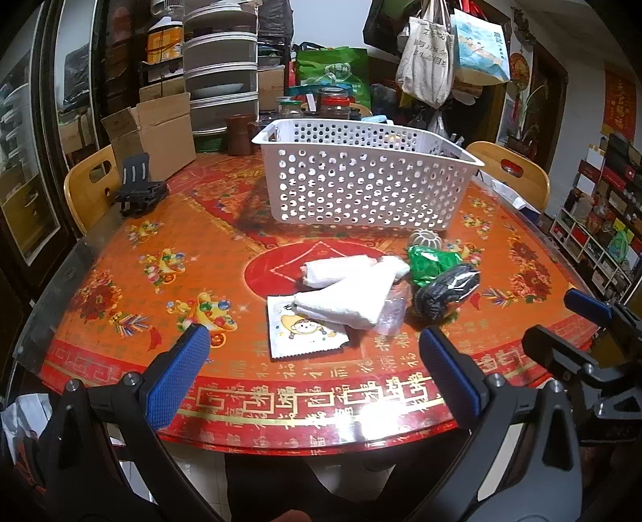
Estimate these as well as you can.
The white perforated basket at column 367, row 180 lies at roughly 10.9 inches from the camera.
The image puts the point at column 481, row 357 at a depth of 7.3 inches.
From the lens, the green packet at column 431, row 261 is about 9.9 inches away.
